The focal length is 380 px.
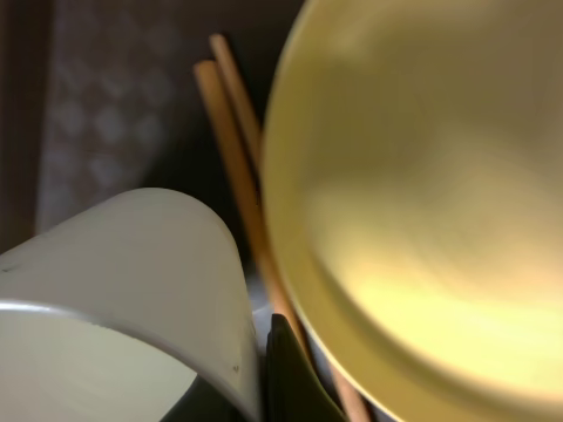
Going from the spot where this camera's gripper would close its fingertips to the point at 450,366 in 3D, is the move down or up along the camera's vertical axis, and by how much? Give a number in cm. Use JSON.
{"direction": "down", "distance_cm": 2.1}

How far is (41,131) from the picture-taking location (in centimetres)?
14.9

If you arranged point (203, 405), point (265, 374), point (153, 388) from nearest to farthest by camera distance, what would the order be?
point (203, 405)
point (265, 374)
point (153, 388)

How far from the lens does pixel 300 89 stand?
11.8 centimetres

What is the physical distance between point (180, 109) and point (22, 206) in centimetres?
8.4

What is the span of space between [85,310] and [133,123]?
0.101 meters

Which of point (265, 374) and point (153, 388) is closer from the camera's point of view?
point (265, 374)

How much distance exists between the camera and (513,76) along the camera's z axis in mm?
120

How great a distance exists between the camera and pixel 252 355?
0.262 feet

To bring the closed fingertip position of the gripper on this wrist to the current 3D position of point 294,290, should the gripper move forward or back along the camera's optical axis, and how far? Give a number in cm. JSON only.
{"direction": "forward", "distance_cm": 3.5}

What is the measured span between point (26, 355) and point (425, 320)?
12.7 centimetres

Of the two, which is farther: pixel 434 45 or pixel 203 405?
pixel 434 45

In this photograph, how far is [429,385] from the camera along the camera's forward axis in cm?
13.7

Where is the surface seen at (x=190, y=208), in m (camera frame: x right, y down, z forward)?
(-0.031, -0.001, 0.129)

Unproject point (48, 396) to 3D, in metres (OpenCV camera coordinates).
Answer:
(-0.066, 0.053, 0.103)

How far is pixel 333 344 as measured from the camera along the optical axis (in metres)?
0.131

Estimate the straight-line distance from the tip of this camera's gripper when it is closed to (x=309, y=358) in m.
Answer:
0.057

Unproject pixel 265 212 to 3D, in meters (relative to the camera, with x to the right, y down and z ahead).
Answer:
(-0.006, 0.001, 0.135)

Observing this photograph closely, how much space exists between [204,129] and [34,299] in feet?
0.301

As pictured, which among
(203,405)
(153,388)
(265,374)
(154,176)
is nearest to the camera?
(203,405)

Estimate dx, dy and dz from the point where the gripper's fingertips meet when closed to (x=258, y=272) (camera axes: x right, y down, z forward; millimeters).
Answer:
(-1, -11, 47)

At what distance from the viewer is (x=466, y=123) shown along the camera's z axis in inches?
4.91

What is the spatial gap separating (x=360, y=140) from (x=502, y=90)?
44 mm

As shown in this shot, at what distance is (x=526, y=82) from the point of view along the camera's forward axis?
0.120 meters

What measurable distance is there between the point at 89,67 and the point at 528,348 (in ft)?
0.614

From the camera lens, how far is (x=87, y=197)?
15.1 cm

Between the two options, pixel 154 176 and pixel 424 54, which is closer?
pixel 424 54
